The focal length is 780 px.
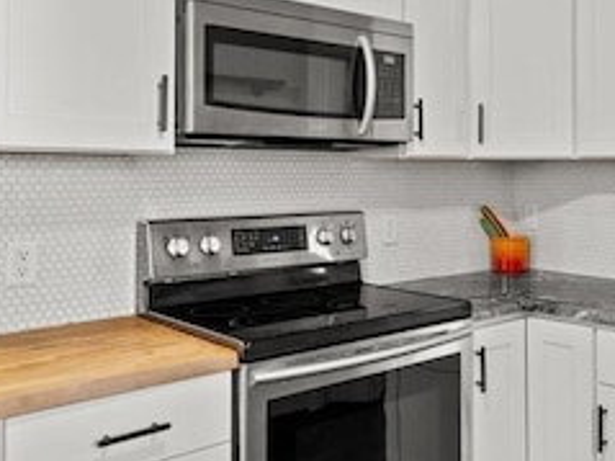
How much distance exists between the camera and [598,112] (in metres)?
2.68

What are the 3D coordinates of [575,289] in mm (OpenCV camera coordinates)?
(1008, 229, 2825)

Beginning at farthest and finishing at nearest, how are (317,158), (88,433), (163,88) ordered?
(317,158)
(163,88)
(88,433)

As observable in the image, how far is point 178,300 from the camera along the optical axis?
2559 mm

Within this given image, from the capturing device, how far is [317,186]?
2.91m

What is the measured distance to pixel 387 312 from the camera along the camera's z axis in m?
2.29

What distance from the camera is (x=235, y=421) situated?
200cm

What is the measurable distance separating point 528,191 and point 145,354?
1.96 metres

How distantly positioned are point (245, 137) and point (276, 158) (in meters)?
0.44

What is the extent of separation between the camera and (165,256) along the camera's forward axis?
253cm

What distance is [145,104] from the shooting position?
222 centimetres

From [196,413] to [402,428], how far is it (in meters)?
0.66

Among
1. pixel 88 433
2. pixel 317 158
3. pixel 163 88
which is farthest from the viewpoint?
pixel 317 158

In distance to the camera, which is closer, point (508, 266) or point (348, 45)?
point (348, 45)

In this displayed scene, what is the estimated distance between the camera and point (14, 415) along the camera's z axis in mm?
1754

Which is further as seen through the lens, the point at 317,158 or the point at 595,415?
the point at 317,158

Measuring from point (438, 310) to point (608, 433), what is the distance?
2.23 ft

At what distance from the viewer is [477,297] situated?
2.66 meters

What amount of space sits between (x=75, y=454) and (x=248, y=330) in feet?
1.58

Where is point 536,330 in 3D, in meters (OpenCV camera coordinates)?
(0.77, 0.34, 2.56)

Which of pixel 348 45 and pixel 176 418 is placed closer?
pixel 176 418

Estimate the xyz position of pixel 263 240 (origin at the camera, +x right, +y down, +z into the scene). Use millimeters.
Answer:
(-122, 28, 2697)

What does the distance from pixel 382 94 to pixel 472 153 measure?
474mm
